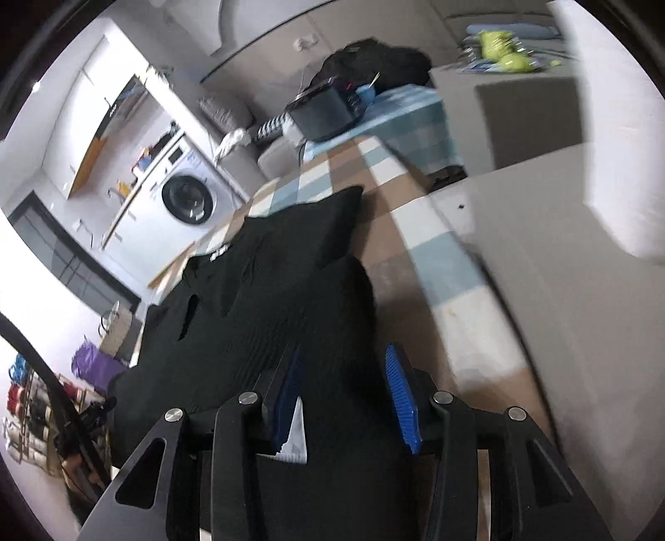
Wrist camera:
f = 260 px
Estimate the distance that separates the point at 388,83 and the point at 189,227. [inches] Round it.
Around 79 inches.
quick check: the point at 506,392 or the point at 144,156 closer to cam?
The nearer one is the point at 506,392.
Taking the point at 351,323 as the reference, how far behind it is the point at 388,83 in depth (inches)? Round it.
The point at 388,83 is farther by 35 inches.
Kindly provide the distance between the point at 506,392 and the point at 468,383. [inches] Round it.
1 inch
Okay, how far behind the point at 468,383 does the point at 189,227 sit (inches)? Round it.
Something like 74 inches.
